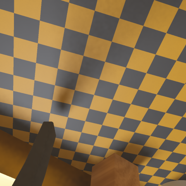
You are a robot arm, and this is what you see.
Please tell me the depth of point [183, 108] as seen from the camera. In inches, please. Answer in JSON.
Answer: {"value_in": 5.0}
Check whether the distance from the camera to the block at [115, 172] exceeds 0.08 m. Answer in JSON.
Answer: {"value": true}
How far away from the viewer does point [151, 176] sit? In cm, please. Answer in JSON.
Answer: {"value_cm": 18.0}
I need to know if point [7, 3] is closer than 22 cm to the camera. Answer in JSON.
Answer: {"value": true}
